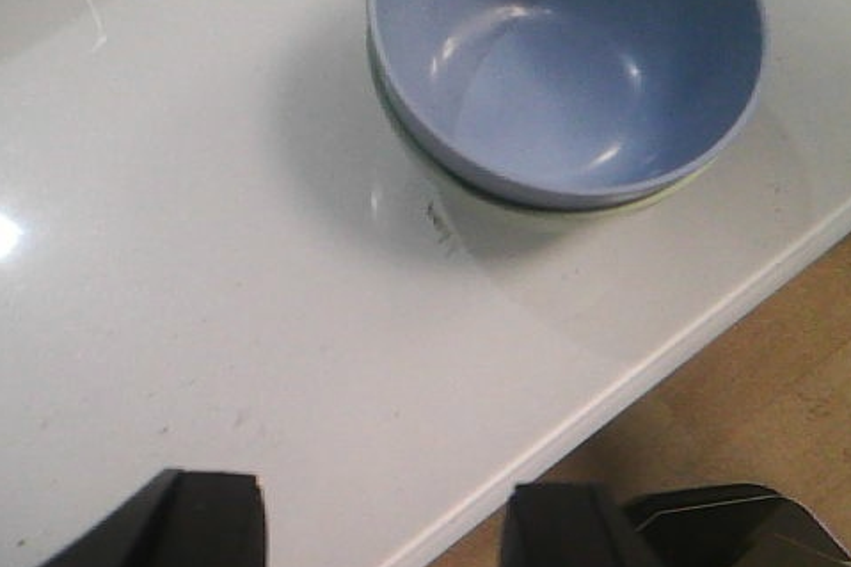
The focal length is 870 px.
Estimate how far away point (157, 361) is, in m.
0.33
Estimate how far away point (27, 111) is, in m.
0.36
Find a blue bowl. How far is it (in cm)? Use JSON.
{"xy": [565, 79], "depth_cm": 34.8}
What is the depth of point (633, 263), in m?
0.34
